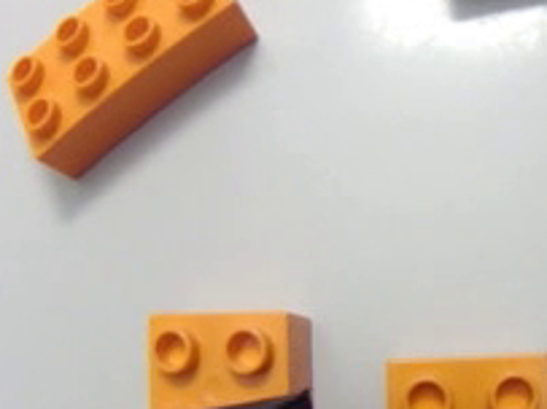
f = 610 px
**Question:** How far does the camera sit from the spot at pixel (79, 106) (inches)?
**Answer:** 5.8

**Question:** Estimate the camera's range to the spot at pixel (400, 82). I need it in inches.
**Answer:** 5.7

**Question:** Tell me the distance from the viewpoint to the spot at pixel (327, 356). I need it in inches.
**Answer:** 5.2

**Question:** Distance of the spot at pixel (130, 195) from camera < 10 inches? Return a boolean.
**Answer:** true

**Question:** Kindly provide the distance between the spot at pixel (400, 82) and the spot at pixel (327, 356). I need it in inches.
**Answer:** 2.6

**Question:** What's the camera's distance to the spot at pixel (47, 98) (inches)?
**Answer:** 5.7

